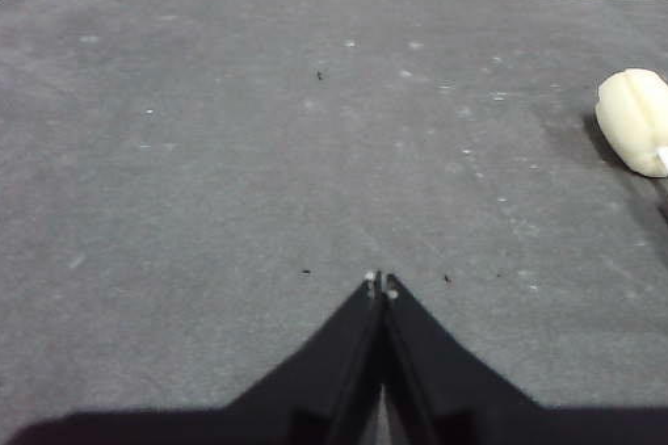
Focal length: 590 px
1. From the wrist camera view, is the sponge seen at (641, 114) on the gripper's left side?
No.
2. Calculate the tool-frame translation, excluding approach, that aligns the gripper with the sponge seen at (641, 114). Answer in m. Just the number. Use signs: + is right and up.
[0.169, -0.030]
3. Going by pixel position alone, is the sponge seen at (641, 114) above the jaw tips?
Yes.
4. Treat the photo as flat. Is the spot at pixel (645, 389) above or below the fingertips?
Below.
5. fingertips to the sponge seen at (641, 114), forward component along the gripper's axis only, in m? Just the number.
0.275
